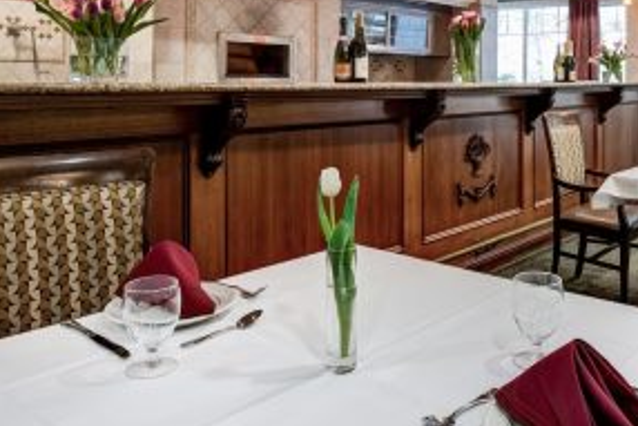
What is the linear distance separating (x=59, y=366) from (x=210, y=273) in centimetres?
140

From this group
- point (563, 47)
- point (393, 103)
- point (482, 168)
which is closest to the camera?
point (393, 103)

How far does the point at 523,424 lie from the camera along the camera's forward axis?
89cm

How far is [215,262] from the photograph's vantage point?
2.60m

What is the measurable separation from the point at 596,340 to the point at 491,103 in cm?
296

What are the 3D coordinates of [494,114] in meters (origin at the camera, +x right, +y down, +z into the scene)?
(1.06, -0.59, 4.05)

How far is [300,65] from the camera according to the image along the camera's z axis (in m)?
6.01

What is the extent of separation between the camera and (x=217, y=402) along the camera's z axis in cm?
104

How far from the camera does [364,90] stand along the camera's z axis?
285 centimetres

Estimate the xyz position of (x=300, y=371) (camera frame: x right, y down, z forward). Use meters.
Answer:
(-0.02, 0.24, 1.13)

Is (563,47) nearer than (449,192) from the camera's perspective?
No

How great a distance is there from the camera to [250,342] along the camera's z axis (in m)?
1.25

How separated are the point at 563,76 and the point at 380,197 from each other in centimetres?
282

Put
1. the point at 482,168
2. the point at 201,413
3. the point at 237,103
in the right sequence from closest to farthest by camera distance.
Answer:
the point at 201,413 → the point at 237,103 → the point at 482,168

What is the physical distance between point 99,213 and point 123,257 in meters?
0.12

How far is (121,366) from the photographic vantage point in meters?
1.18

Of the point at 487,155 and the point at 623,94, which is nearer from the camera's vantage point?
the point at 487,155

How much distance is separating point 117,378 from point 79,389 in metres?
0.06

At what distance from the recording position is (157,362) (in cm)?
119

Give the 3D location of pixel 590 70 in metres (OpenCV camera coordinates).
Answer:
(4.07, -2.13, 9.75)

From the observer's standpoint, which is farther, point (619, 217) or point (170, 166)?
point (619, 217)

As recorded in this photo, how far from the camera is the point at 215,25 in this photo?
5.33 m

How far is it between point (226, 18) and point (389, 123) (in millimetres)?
2605
